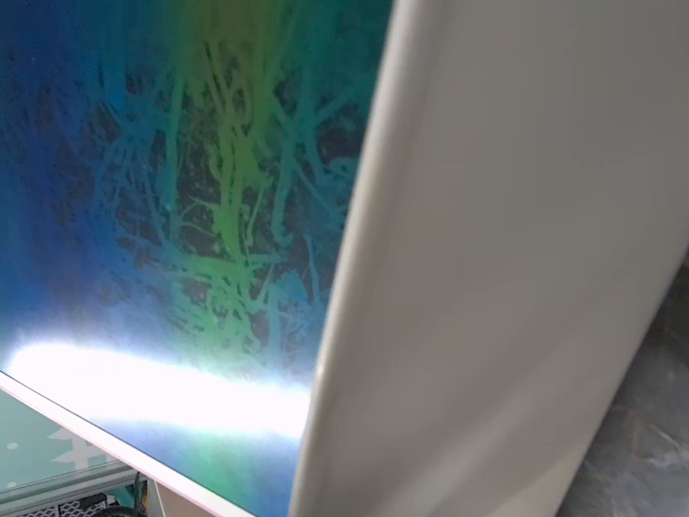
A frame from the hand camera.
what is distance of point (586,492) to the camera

11.9 centimeters.

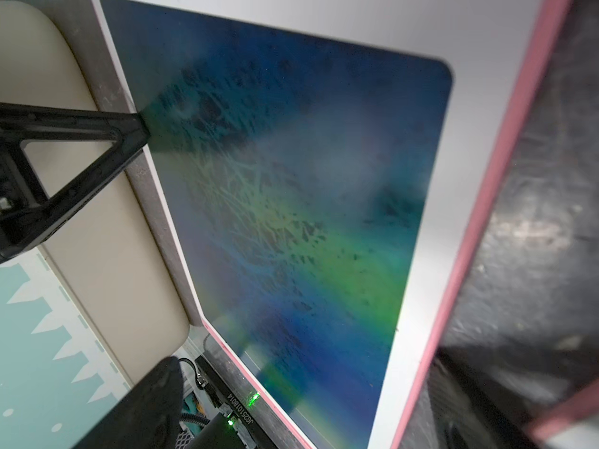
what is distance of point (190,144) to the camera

14.8 centimeters.

